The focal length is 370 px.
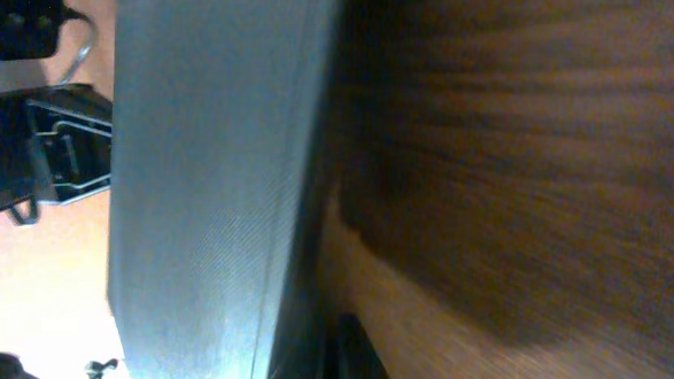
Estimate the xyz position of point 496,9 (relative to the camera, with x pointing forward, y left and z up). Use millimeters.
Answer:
(65, -28, 31)

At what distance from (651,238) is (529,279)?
0.023m

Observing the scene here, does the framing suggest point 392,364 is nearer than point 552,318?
No

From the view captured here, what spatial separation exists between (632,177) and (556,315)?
32 millimetres

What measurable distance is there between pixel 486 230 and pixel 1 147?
0.820 feet

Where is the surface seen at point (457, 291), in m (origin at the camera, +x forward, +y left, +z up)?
(0.093, -0.030, -0.025)

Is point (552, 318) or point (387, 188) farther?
point (387, 188)

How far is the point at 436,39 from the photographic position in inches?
2.97

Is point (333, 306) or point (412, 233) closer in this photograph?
point (412, 233)

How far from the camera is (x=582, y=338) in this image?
7.1cm

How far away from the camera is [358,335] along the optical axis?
0.252ft

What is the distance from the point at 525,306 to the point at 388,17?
69 mm

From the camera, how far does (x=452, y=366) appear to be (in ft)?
0.345

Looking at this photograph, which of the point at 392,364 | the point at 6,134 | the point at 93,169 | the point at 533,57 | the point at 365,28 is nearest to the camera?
the point at 533,57

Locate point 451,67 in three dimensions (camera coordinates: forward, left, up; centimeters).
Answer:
(7.5, -2.3, 2.4)

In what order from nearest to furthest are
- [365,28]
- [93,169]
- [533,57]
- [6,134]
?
[533,57]
[365,28]
[6,134]
[93,169]

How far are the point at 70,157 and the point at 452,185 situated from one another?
23.2 centimetres

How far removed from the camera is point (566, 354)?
75 millimetres

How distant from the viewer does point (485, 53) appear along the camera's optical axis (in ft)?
0.225

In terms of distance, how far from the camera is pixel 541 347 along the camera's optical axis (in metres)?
0.079

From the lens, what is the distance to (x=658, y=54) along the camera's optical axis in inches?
1.99

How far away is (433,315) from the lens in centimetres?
10.4

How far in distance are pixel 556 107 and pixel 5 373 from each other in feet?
1.574
